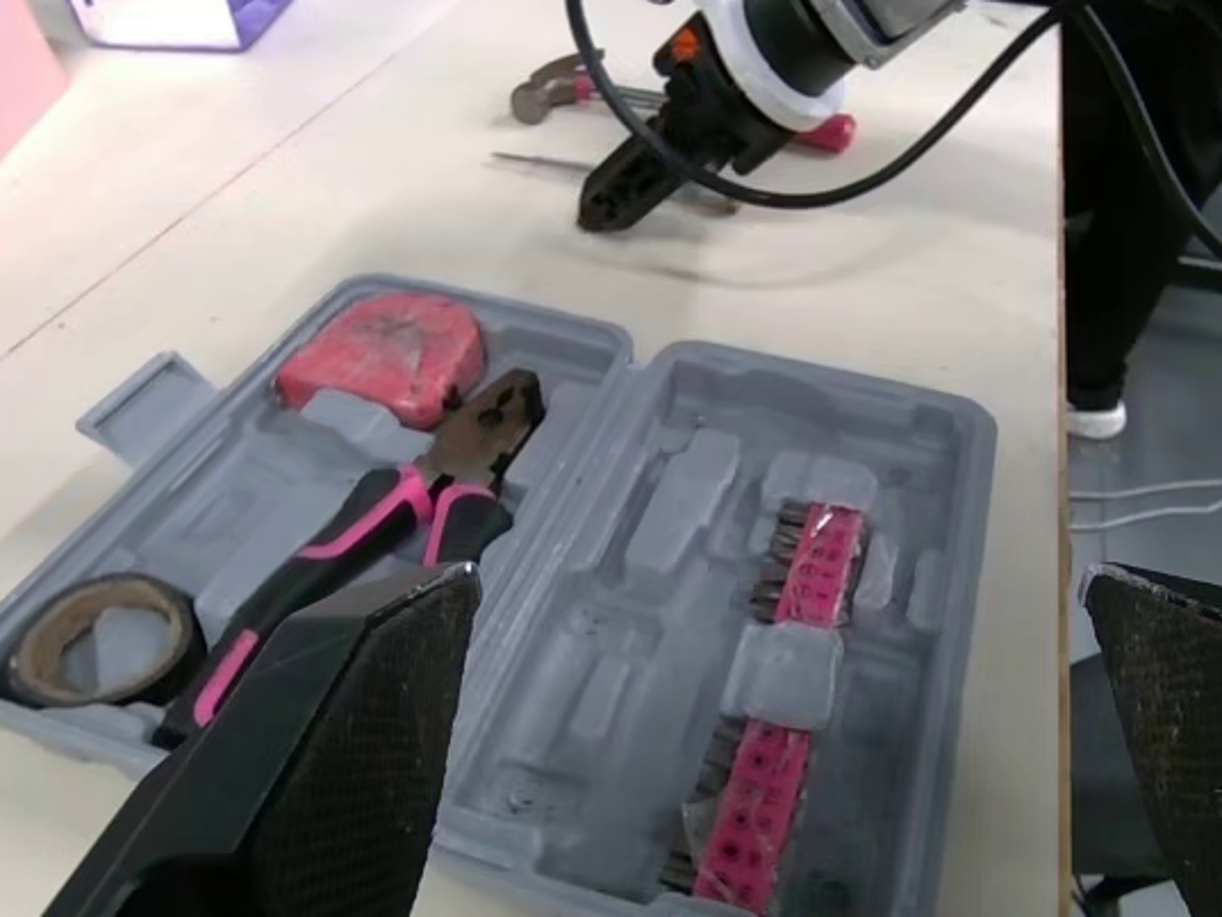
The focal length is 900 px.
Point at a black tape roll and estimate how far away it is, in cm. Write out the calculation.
Pixel: (32, 674)
Opposite edges: (17, 644), (201, 635)
Size in pixels = sqrt((201 - 17)^2 + (644 - 635)^2) = 184 px
Actual size ≈ 4.7 cm
Depth = focal length * actual size / size in pixels = 900 * 4.7 / 184 = 23.0 cm
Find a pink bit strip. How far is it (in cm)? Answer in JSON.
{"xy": [408, 492], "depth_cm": 26.8}
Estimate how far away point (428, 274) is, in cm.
37.8
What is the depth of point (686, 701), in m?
0.237
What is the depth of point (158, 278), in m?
0.374
